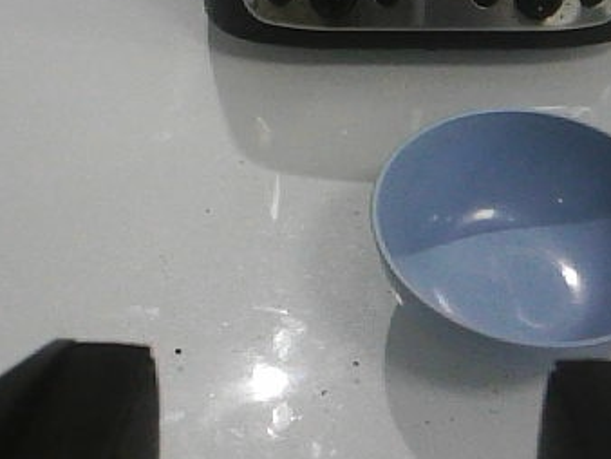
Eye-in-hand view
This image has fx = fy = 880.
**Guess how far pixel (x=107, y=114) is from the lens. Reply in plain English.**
Looks like 50.0cm.

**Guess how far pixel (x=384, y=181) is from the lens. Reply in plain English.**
Looks like 38.9cm.

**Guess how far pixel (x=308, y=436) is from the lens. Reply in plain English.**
Looks like 36.7cm.

